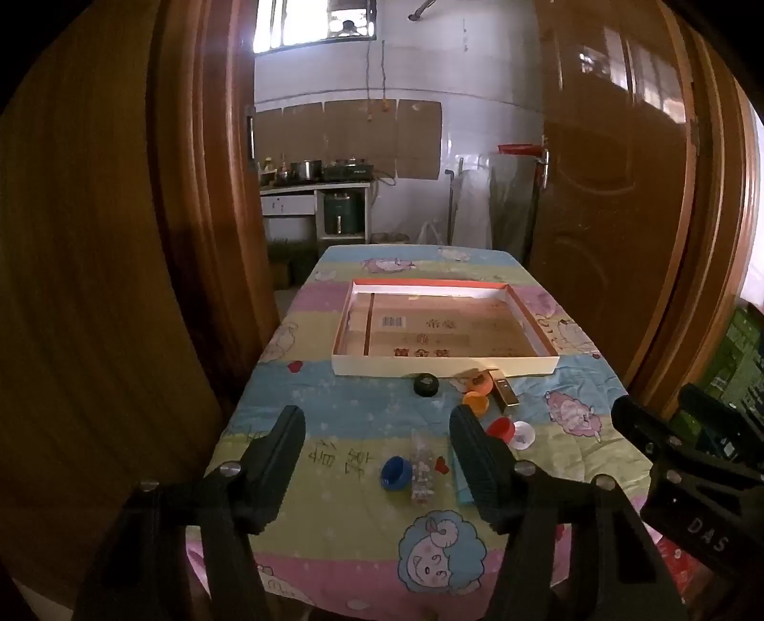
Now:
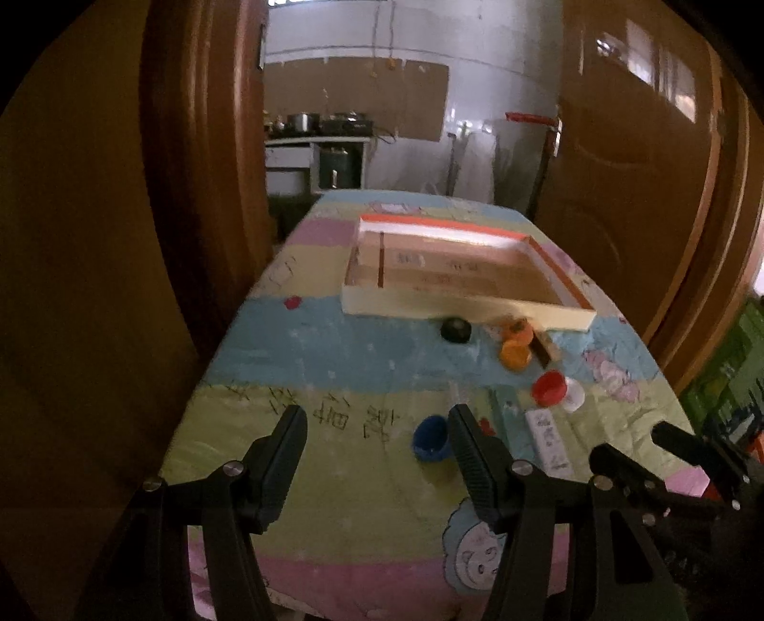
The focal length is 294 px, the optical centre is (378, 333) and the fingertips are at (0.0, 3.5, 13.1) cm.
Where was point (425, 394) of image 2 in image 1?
[395, 440]
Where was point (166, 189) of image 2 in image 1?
[181, 273]
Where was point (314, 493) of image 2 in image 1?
[307, 512]
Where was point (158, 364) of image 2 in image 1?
[190, 422]
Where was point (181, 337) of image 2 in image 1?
[206, 396]
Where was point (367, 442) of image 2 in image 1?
[348, 476]
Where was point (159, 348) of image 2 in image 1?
[189, 407]
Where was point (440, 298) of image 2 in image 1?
[414, 360]
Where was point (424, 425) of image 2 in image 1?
[390, 463]
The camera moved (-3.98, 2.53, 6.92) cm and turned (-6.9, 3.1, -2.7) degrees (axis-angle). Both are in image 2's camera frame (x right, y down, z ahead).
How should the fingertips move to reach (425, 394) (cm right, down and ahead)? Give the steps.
In image 1: (395, 440)
Lens distortion: small
With the camera's turn undone = (395, 440) rotated by (6.9, -3.1, 2.7) degrees = (375, 402)
Shift in x = 375 - 425 = -50 px
Pixels from centre = 375 - 378 = -3 px
Depth = (focal length × move right - pixels from centre × move ahead) / shift = (294 × (-3.98) - (-3) × 6.92) / (-50) = (-1170.12 - (-20.76)) / (-50) = -1149.36 / (-50) = 23.0 cm
Right of the camera = (x - centre x) × depth / focal length = (425 - 378) × 23.0 / 294 = 3.7 cm
Down from the camera = (y - centre y) × depth / focal length = (394 - 333) × 23.0 / 294 = 4.8 cm
From the fingertips = (right, down, depth) - fingertips = (3.7, 4.8, 23.0) - (0.0, 3.5, 13.1) = (3.7, 1.3, 9.9) cm
Is that point where the fingertips would close? no
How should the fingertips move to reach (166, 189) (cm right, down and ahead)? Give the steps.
In image 1: (181, 273)
Lens distortion: too large to triangulate
Estimated depth ≈ 19.0 cm
Right of the camera ≈ -19.3 cm
Down from the camera ≈ -13.1 cm
From the fingertips = (right, down, depth) - fingertips = (-19.3, -13.1, 19.0) - (0.0, 3.5, 13.1) = (-19.3, -16.6, 5.9) cm
Is that point where the fingertips would close? no
